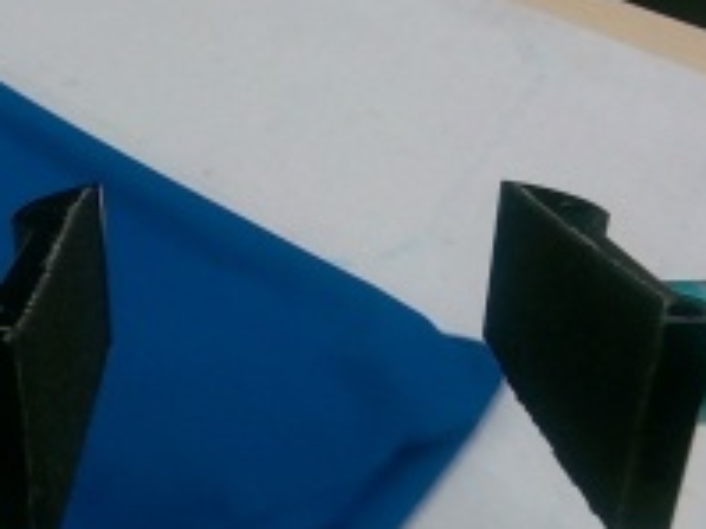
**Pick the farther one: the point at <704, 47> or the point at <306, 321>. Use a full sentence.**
When the point at <704, 47> and the point at <306, 321> are compared by camera distance, the farther is the point at <704, 47>.

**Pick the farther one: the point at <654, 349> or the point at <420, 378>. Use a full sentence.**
When the point at <654, 349> and the point at <420, 378> are compared by camera distance, the farther is the point at <420, 378>.

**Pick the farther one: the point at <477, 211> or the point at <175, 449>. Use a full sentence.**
When the point at <477, 211> and the point at <175, 449> are compared by camera distance, the farther is the point at <477, 211>.

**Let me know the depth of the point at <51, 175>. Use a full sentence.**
The point at <51, 175> is at a depth of 25.5 cm.

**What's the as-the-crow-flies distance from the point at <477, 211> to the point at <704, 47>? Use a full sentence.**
The estimated distance from the point at <704, 47> to the point at <477, 211> is 18.1 cm.

